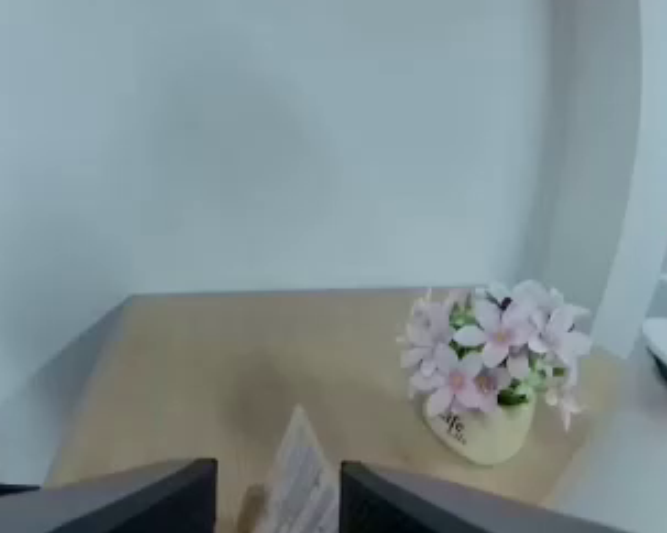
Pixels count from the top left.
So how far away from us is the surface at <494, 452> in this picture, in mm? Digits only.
311
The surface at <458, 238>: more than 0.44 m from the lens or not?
yes
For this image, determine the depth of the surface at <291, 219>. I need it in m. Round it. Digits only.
0.73
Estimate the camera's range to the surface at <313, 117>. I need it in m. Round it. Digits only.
0.69
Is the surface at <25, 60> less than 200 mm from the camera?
no
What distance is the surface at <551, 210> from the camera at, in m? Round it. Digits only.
1.01
